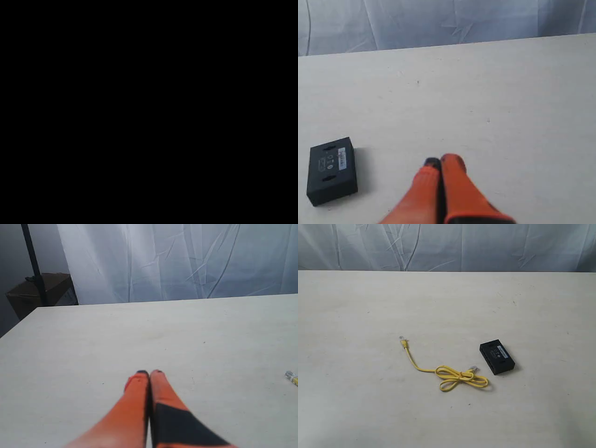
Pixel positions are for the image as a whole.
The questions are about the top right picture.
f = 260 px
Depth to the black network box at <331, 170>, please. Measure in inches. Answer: Roughly 12.5 inches.
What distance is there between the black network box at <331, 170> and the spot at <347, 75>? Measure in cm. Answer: Approximately 30.4 centimetres.
